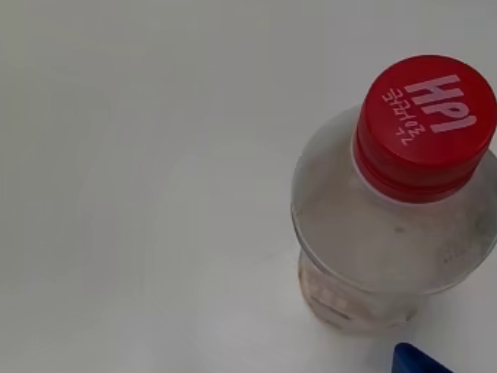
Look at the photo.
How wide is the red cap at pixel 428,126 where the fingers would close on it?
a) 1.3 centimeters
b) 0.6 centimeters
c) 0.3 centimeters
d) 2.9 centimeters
d
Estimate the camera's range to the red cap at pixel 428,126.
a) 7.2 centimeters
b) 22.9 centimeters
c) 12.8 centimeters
c
